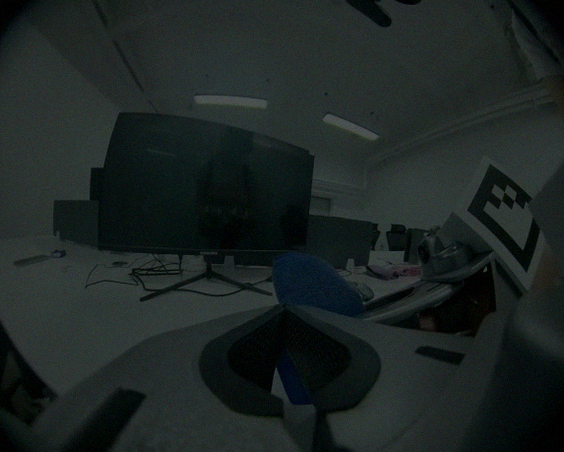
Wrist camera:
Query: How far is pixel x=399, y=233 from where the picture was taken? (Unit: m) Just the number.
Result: 2.36
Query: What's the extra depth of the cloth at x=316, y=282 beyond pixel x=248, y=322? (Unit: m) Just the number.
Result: 0.06
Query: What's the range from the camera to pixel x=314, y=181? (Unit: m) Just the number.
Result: 3.38
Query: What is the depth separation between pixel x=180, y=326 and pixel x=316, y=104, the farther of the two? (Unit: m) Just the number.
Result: 2.25
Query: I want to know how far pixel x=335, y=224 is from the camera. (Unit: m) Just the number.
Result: 0.66
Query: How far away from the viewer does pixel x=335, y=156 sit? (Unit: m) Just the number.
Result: 3.67
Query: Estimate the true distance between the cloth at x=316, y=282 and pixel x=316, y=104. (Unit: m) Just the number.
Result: 3.43
